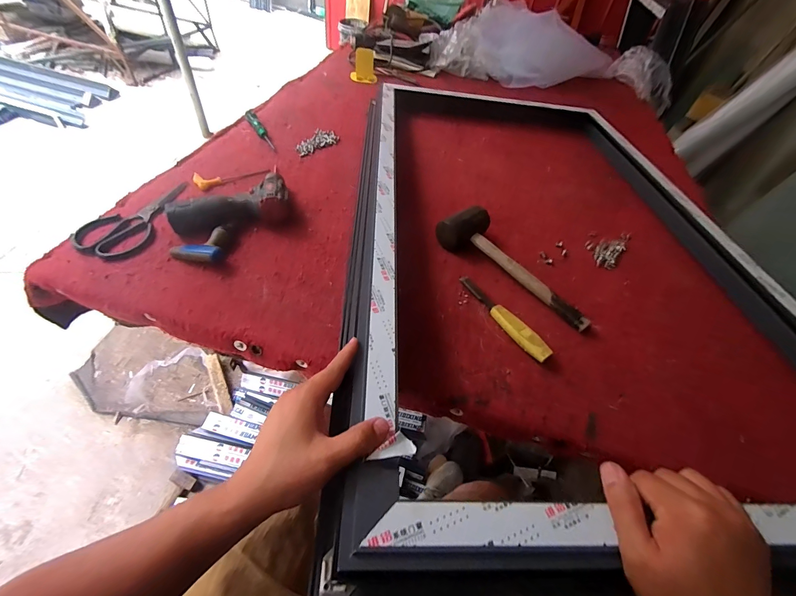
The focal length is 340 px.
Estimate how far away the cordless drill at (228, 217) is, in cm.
61.3
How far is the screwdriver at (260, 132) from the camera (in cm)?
84.7
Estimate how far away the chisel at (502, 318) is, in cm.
55.3
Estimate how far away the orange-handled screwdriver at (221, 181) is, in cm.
72.1
